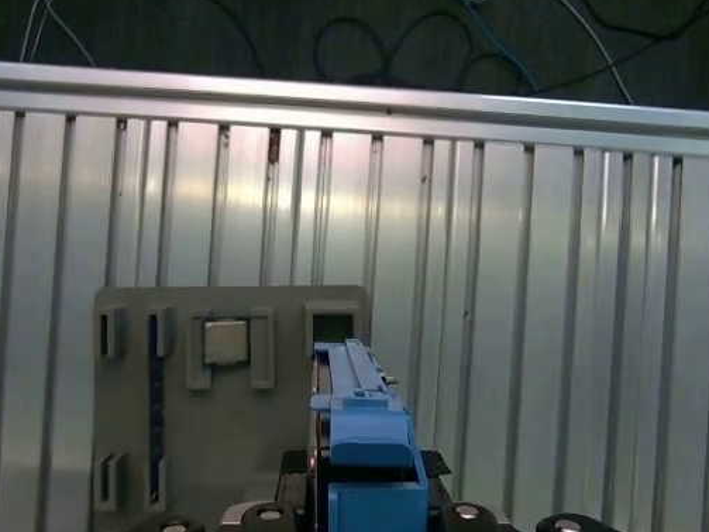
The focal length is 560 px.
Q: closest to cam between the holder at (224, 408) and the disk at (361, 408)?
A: That would be the disk.
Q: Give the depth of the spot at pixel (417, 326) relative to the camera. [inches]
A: 17.4 inches.
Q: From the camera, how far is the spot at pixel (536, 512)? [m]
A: That's 0.442 metres.
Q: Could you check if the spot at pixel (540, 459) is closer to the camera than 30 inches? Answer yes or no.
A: Yes
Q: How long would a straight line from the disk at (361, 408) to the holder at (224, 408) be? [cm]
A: About 30.4 centimetres, straight-line.
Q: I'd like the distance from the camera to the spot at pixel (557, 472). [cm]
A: I'd estimate 44.4 centimetres.
